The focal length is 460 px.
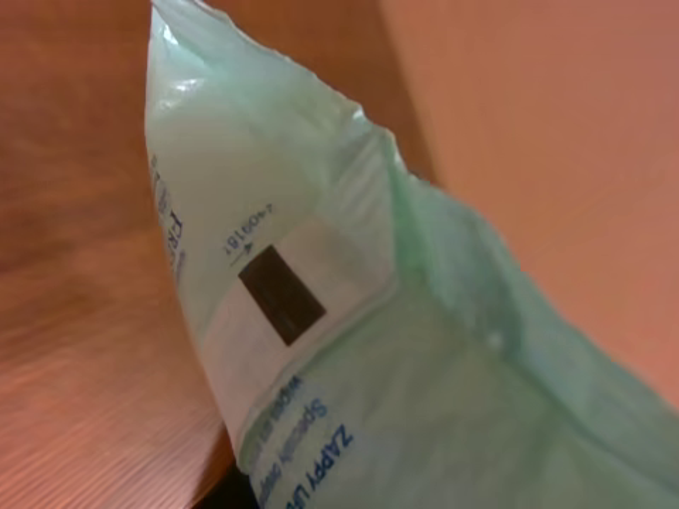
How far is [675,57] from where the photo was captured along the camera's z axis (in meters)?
0.26

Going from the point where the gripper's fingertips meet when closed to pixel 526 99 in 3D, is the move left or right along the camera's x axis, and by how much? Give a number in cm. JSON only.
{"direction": "right", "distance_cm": 12.8}

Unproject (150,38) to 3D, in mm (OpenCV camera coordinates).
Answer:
(-81, -93, 195)

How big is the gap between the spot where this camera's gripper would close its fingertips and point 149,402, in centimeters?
11.0

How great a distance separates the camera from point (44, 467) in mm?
147

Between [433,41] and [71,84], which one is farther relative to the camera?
[433,41]

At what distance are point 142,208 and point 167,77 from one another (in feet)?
0.19

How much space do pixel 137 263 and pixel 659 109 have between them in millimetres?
301

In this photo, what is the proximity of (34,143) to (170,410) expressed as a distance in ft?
0.36

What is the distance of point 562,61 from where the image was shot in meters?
0.29

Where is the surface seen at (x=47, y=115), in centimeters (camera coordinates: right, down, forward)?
(-10.5, -5.0, 16.2)

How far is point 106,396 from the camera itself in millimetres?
164

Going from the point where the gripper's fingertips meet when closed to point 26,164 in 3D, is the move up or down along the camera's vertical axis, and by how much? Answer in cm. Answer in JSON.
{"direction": "up", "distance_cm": 6.5}

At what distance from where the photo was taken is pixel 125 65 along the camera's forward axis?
7.35 inches

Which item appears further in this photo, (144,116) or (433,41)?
(433,41)

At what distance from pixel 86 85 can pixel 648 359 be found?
376mm

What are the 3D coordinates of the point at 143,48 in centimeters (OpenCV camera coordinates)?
(-8.4, -8.8, 19.4)

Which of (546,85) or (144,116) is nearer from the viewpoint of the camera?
(144,116)

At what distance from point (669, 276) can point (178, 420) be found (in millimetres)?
309

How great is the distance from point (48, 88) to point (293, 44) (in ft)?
0.47

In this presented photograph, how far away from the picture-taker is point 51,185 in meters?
0.16

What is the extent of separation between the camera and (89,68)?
0.18 meters

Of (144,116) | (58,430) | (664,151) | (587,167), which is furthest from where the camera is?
(587,167)

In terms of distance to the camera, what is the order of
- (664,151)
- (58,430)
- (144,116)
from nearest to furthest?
1. (58,430)
2. (144,116)
3. (664,151)

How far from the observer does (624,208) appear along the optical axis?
30.2 cm

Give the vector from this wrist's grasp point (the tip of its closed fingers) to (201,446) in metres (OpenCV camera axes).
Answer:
(-0.056, 0.045, 0.094)

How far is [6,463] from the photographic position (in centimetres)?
14.0
